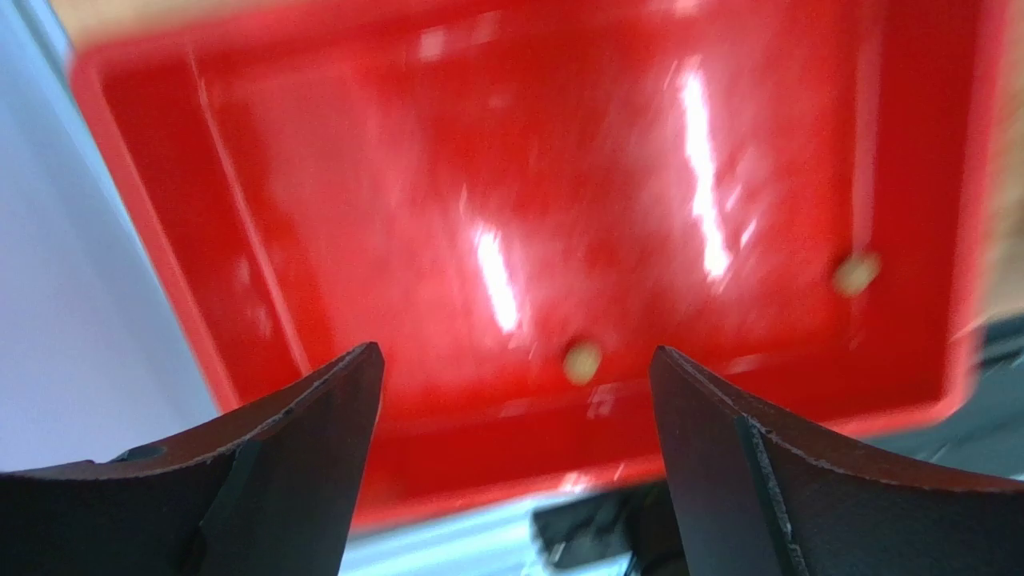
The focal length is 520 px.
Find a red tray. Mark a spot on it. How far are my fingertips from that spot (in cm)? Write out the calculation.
Where the fingertips would meet: at (516, 359), depth ≈ 14.9 cm
Red tray: at (361, 180), depth ≈ 32.3 cm
Ahead = object depth - fingertip depth = 32.3 - 14.9 = 17.4 cm
Right of the fingertips ≈ -9.8 cm
Down from the fingertips ≈ -8.9 cm
Distance = √(ahead² + right² + down²) = √(17.4² + (-9.8)² + (-8.9)²) = 21.9 cm
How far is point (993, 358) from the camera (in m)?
0.387
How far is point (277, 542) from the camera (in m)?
0.085
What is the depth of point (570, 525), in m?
0.425
